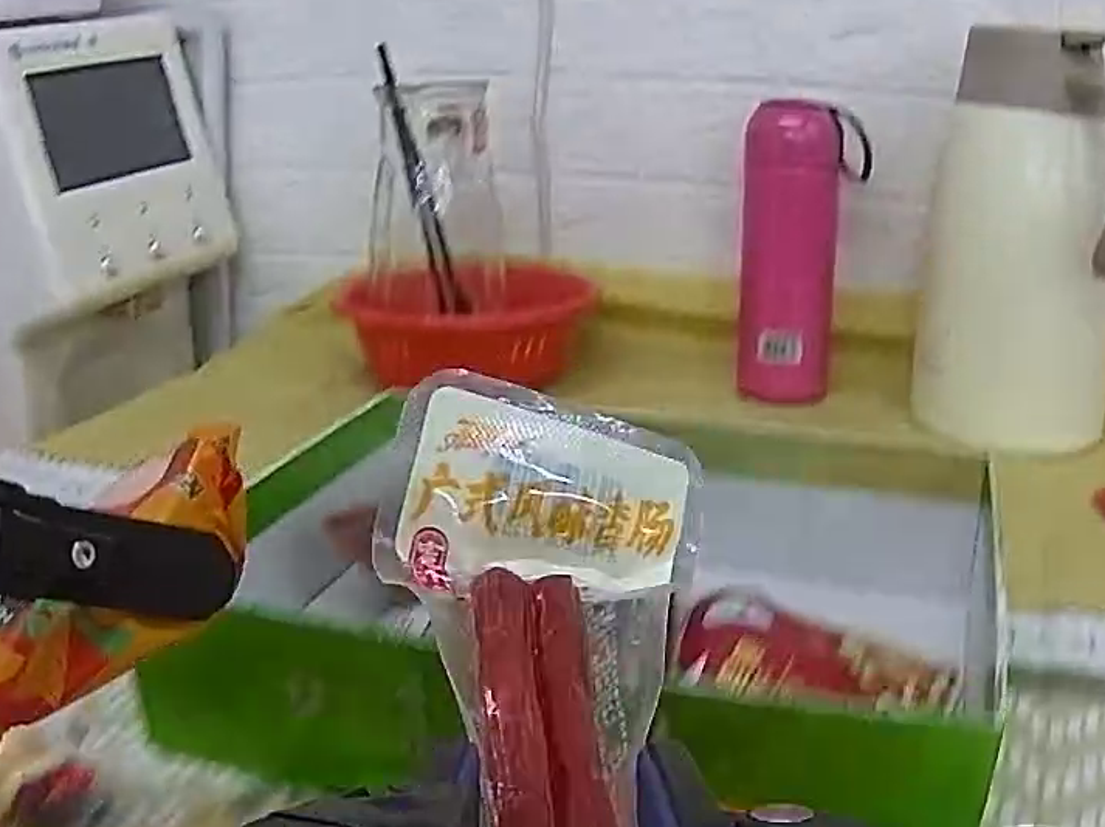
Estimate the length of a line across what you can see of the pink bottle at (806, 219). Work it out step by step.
Real size ≈ 19.7 cm
Endpoints: (800, 403), (810, 103)
Apparent size = √((810 − 800)² + (403 − 103)²) = 300 px
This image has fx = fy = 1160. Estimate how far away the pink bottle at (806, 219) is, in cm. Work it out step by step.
Distance from the camera = focal length × real size ÷ apparent size = 1160 × 19.7 ÷ 300 = 76.2 cm
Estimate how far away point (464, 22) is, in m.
0.832
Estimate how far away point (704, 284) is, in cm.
82.3
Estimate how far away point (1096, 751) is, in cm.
37.5
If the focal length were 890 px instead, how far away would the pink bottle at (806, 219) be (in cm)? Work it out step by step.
Distance from the camera = focal length × real size ÷ apparent size = 890 × 19.7 ÷ 300 = 58.4 cm
